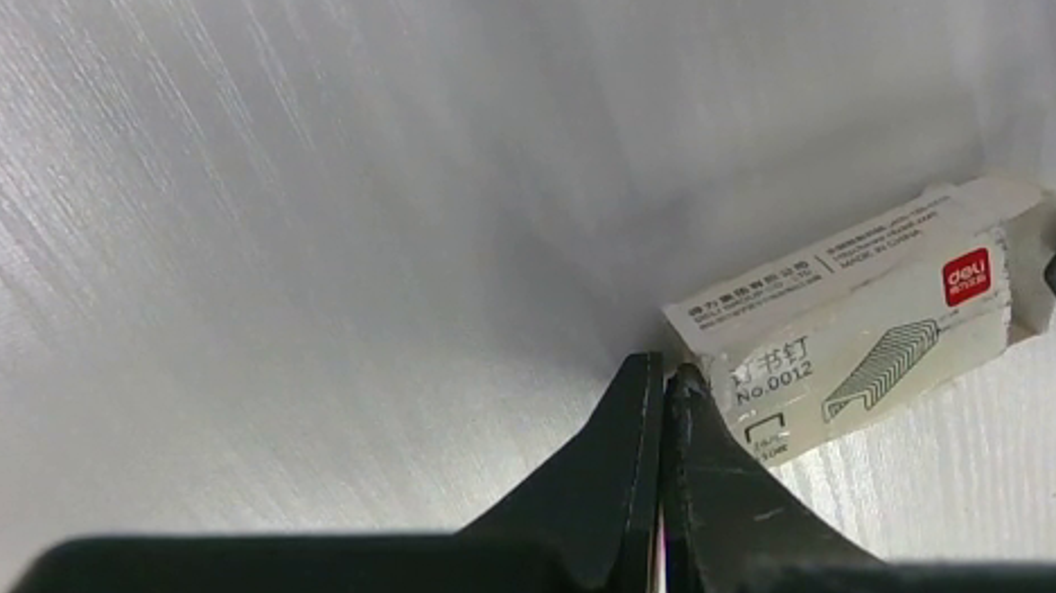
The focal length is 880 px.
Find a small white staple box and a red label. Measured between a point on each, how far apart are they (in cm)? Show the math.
Small white staple box: at (820, 339), depth ~ 13.4 cm
Red label: at (966, 276), depth ~ 13.9 cm
Offset in the image plane ~ 2.6 cm
Depth offset = 13.9 - 13.4 = 0.5 cm
Distance = sqrt(offset in the image plane**2 + depth offset**2) = sqrt(2.6**2 + 0.5**2) = 2.6 cm
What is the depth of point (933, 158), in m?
0.148
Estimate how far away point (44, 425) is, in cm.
12.0
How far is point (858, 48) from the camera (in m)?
0.133
